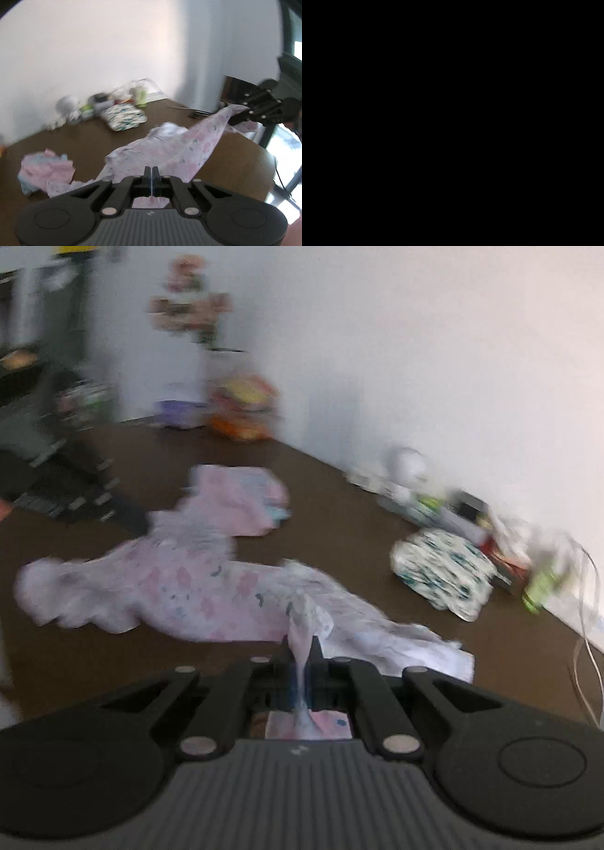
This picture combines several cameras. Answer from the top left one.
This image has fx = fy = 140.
Which is further off, the surface at [251, 42] or the dark wooden table seen at [94, 136]? Reply in plain English. The surface at [251, 42] is farther.
Which is further off, the surface at [198, 116] or the surface at [252, 66]? Reply in plain English. The surface at [252, 66] is farther.
Which is further off, the surface at [122, 77] or the surface at [73, 139]? Reply in plain English. The surface at [122, 77] is farther.
Which is further off, the surface at [146, 53] or the surface at [254, 68]? Reply in plain English. The surface at [254, 68] is farther.
What is the distance between the surface at [122, 77] and the surface at [73, 139], measured point to point? Reply in plain English. 16.3 inches
What is the Euclidean distance between the surface at [254, 68] and the dark wooden table seen at [94, 136]? Reply in plain English. Around 51.0 inches, point to point.
If I drew a straight line from the surface at [251, 42] to the surface at [198, 116], how long would it be? Reply in plain English. About 37.6 inches.
